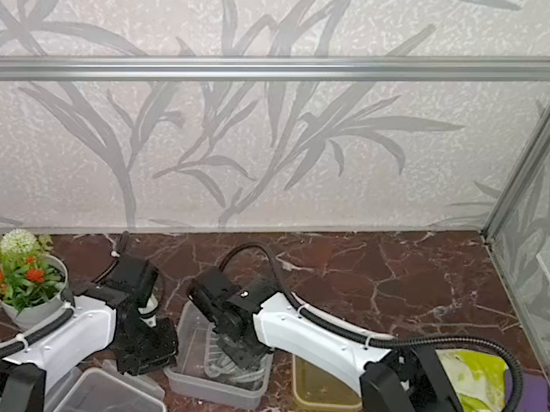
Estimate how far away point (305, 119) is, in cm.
106.7
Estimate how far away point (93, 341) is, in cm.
66.6
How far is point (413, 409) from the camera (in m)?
0.58
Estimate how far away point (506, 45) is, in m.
0.96
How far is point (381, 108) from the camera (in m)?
1.05
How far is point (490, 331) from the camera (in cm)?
108.0
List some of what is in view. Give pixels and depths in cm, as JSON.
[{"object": "purple pink toy shovel", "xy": [532, 408], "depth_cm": 95.7}, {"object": "green artificial plant with flowers", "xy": [23, 274], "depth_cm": 94.3}]
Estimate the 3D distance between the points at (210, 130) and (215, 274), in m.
0.39
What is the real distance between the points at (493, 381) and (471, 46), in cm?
57.6
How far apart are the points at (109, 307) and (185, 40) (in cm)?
51.2
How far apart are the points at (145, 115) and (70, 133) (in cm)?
15.0
